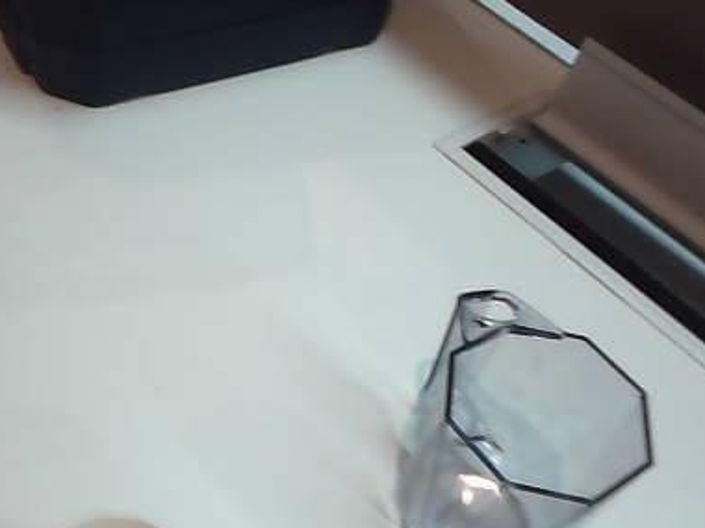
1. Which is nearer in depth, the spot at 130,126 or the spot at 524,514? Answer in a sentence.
Checking the spot at 130,126 against the spot at 524,514, the one with less depth is the spot at 524,514.
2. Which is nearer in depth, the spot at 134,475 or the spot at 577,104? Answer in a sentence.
Checking the spot at 134,475 against the spot at 577,104, the one with less depth is the spot at 134,475.
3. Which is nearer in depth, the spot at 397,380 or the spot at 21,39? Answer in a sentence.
Checking the spot at 397,380 against the spot at 21,39, the one with less depth is the spot at 397,380.
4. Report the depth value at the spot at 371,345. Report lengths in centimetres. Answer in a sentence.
The spot at 371,345 sits 45.6 cm from the camera.
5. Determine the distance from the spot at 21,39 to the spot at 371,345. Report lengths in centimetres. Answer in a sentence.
The Euclidean distance from the spot at 21,39 to the spot at 371,345 measures 30.2 cm.
